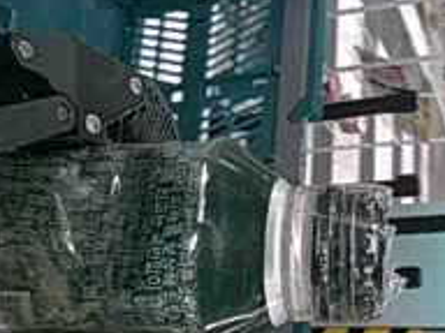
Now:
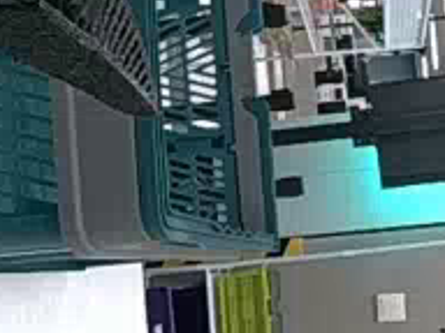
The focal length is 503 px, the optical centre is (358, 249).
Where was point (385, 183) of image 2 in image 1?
out of view
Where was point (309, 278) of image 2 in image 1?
out of view
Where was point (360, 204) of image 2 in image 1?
out of view
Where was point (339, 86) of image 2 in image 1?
out of view
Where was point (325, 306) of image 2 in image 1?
out of view
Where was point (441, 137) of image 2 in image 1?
out of view
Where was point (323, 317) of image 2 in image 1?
out of view
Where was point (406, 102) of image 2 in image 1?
out of view
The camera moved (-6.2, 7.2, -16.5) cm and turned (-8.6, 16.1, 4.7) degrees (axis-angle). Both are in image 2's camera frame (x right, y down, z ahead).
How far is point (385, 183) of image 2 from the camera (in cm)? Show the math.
Match in image 1: out of view, so can't triangulate
Depth by eye ≈ 158.5 cm
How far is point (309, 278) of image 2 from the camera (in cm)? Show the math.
Match in image 1: out of view, so can't triangulate
Depth by eye ≈ 222.6 cm
